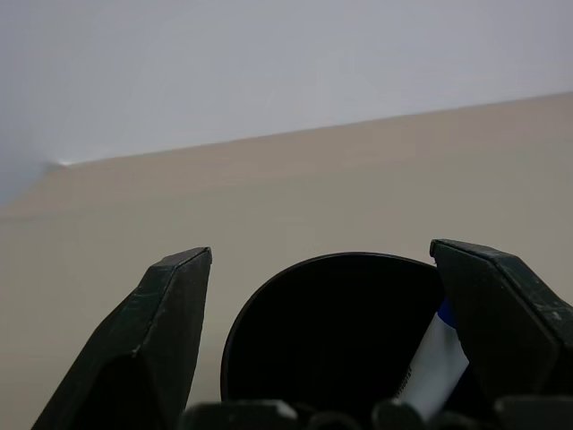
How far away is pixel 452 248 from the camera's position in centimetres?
9.2

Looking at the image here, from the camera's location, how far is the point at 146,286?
7.0 cm

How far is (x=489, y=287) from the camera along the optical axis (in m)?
0.074

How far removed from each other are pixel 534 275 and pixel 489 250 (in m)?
0.011

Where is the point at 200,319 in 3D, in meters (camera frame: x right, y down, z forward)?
(-0.022, 0.027, 0.092)

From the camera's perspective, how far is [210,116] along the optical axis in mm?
646

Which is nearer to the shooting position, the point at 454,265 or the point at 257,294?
the point at 454,265

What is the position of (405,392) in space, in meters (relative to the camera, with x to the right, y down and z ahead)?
(0.046, 0.068, 0.136)

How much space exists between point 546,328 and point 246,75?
63.0 cm

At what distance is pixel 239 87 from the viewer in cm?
62.6

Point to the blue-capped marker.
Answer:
(436, 358)

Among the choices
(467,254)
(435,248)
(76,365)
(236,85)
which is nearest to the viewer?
(76,365)

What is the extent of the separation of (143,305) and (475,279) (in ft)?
0.233

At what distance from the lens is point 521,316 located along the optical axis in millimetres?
64

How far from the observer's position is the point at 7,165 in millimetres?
650

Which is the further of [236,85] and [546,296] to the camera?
[236,85]

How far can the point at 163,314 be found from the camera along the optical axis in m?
0.065
